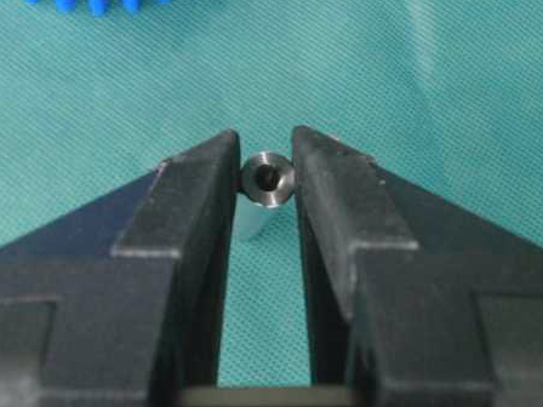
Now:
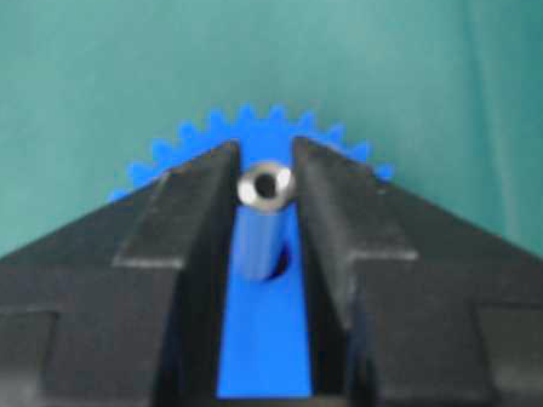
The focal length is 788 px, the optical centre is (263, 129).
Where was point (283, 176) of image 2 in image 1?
moved
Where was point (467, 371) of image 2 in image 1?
on the gripper
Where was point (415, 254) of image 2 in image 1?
on the gripper
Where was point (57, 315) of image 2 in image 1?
on the gripper
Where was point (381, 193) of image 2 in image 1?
on the gripper
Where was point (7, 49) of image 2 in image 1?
out of view
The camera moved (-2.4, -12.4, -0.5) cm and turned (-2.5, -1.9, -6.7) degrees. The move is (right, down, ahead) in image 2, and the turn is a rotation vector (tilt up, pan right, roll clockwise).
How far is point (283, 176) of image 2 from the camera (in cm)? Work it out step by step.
Same point in image 1: it moved, so can't triangulate
Depth ≈ 16.4 cm
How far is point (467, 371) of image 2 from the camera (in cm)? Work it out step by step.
Same point in image 1: it moves with the camera, so can't triangulate
Depth ≈ 7.1 cm
